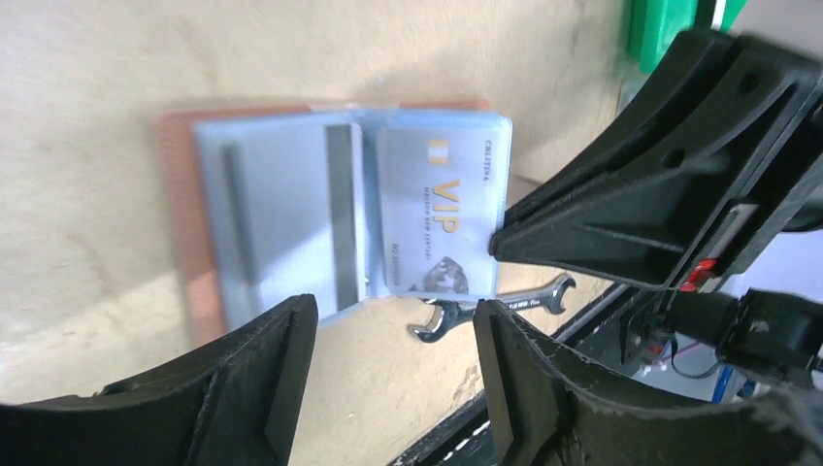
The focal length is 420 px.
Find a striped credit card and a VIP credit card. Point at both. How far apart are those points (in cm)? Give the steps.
Striped credit card: pixel (291, 204), depth ≈ 17.0 cm
VIP credit card: pixel (438, 209), depth ≈ 19.1 cm
Offset across the image ≈ 6.1 cm
Depth offset = 19.1 - 17.0 = 2.1 cm
Distance = √(offset across the image² + depth offset²) = √(6.1² + 2.1²) = 6.5 cm
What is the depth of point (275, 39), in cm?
16.0
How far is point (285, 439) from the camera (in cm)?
11.6
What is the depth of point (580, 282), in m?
0.370
